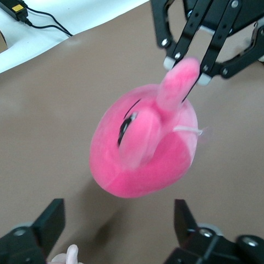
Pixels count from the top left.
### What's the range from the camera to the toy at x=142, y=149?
199mm

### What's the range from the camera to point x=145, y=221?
519mm

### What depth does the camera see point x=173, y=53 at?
222mm

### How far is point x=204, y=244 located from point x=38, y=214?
483mm

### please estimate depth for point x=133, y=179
223mm

